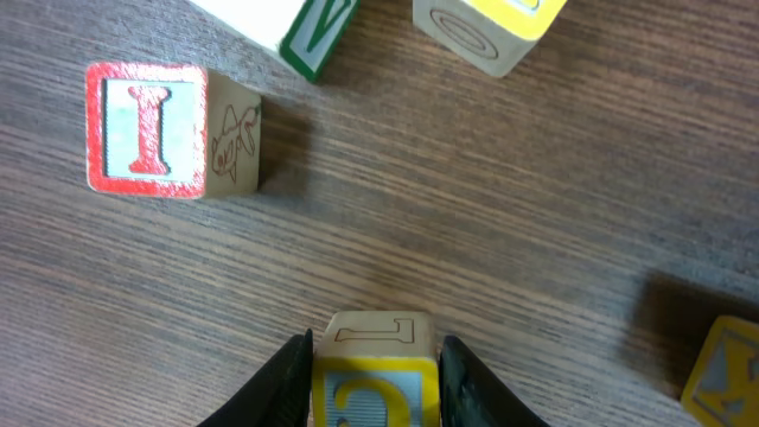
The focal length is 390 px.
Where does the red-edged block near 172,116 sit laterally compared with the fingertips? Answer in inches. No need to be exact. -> 2 inches to the left.
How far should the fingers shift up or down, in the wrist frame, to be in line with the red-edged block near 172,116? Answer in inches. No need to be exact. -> 2 inches up.
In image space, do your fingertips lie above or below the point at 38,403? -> In the 2D image, the fingertips are above the point at 38,403.
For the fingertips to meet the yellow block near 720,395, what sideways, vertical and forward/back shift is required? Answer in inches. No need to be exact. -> 4 inches to the right, 1 inch down, 0 inches back.
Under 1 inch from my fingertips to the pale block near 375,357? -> Yes.
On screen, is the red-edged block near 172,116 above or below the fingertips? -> In the picture, the red-edged block near 172,116 is above the fingertips.
